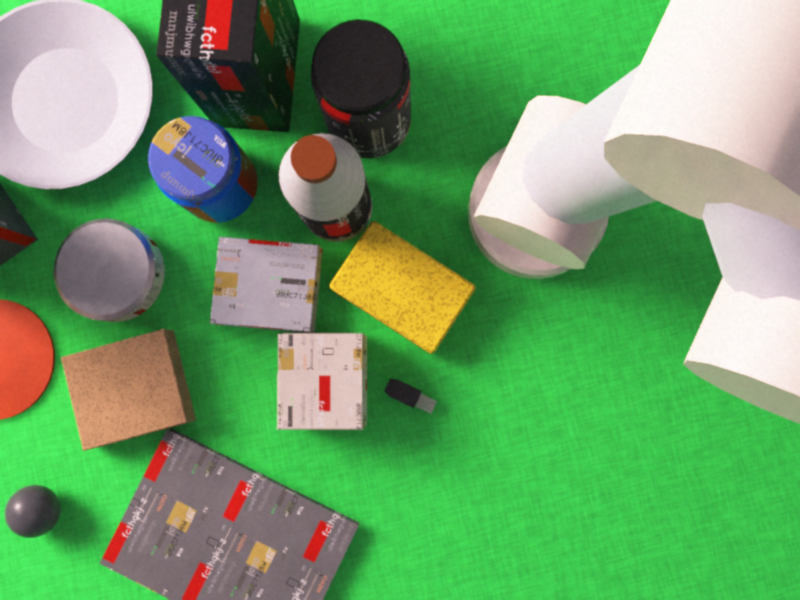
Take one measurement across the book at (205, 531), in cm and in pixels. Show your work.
Physical span ≈ 17.9 cm
Edges: (133, 495), (325, 591)
Span in the image = √((325 − 133)² + (591 − 495)²) = 215 px
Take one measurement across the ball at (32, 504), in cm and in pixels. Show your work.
Physical span ≈ 4.1 cm
Edges: (32, 485), (32, 537)
Span in the image = 537 − 485 = 52 px
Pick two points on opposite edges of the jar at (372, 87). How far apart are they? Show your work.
Physical span ≈ 7.0 cm
Edges: (314, 91), (409, 86)
Span in the image = √((409 − 314)² + (91 − 86)²) = 95 px
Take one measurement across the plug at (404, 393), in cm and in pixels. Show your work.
Physical span ≈ 4.3 cm
Edges: (387, 385), (433, 407)
Span in the image = √((433 − 387)² + (407 − 385)²) = 51 px
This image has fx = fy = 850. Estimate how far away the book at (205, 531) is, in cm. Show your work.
Distance from the camera = focal length × physical span / span in the image = 850 × 17.9 / 215 = 70.8 cm
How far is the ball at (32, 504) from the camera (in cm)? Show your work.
Distance from the camera = focal length × physical span / span in the image = 850 × 4.1 / 52 = 67.0 cm
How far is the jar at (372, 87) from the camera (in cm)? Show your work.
Distance from the camera = focal length × physical span / span in the image = 850 × 7.0 / 95 = 62.6 cm
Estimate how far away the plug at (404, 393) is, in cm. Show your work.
Distance from the camera = focal length × physical span / span in the image = 850 × 4.3 / 51 = 71.7 cm
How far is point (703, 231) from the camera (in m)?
0.727
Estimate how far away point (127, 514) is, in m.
0.704
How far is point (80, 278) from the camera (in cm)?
69.9
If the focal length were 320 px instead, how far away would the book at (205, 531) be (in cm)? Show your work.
Distance from the camera = focal length × physical span / span in the image = 320 × 17.9 / 215 = 26.6 cm
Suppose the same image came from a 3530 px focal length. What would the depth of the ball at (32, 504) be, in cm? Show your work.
Distance from the camera = focal length × physical span / span in the image = 3530 × 4.1 / 52 = 278.3 cm
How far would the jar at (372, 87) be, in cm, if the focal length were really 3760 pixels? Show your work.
Distance from the camera = focal length × physical span / span in the image = 3760 × 7.0 / 95 = 277.1 cm
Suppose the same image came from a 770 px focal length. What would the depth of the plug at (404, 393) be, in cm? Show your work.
Distance from the camera = focal length × physical span / span in the image = 770 × 4.3 / 51 = 64.9 cm
